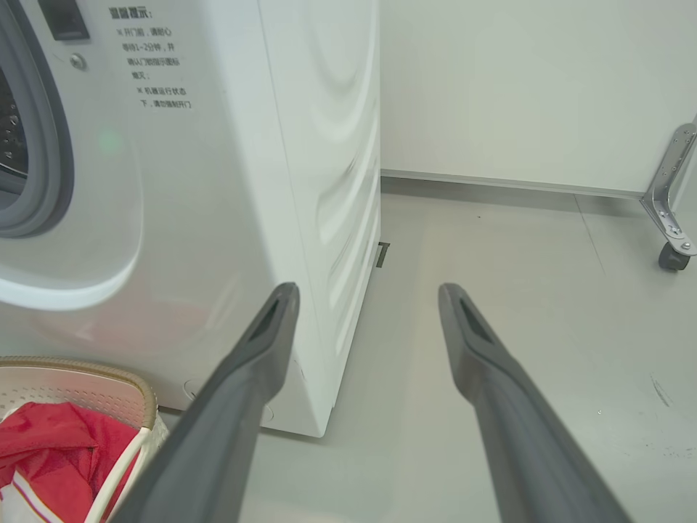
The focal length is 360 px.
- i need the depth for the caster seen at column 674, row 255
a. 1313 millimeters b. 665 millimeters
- b. 665 millimeters
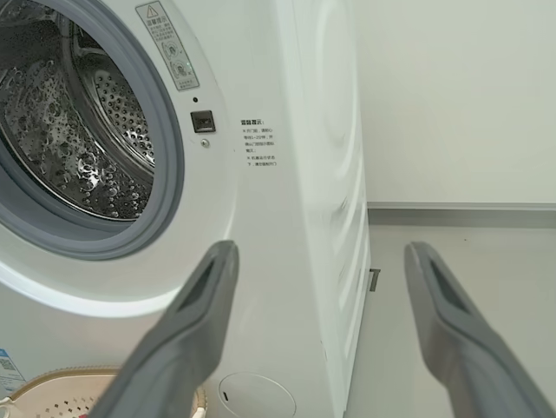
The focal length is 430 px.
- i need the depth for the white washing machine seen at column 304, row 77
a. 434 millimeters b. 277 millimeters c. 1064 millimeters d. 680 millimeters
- a. 434 millimeters
